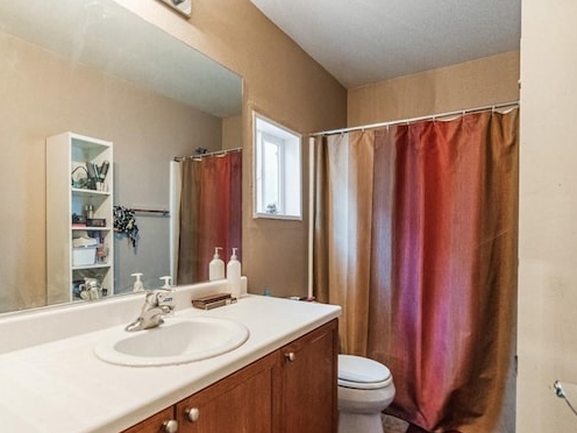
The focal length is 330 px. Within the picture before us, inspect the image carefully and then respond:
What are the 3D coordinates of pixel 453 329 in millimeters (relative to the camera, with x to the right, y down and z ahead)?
(936, 658, 2017)

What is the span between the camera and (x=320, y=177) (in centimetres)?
242

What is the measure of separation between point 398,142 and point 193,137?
128cm

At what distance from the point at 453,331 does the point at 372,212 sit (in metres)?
0.83

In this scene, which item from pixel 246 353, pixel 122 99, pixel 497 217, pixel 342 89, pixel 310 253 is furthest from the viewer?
pixel 342 89

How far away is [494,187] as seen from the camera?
1.99 meters

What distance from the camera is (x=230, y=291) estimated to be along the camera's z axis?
1648mm

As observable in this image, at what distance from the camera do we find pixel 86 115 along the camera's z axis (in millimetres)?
1128

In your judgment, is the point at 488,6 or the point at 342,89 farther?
the point at 342,89

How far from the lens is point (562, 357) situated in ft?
3.00

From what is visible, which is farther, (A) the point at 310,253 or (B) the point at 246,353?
(A) the point at 310,253

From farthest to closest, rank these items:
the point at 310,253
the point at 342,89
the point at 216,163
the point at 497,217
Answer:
the point at 342,89
the point at 310,253
the point at 497,217
the point at 216,163

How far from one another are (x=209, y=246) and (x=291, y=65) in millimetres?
1290

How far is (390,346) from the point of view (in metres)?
2.17

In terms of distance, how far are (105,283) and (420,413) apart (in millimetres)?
1952

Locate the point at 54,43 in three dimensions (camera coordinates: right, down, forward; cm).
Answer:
(-77, -56, 104)

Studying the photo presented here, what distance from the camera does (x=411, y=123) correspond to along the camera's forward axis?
2.15 meters

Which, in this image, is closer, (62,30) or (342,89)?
(62,30)

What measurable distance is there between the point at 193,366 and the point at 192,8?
1470 millimetres

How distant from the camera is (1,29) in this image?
911 millimetres

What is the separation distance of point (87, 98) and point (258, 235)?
1062 mm

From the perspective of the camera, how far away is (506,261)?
1953mm

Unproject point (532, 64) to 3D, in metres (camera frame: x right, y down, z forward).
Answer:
(0.63, -0.40, 0.96)
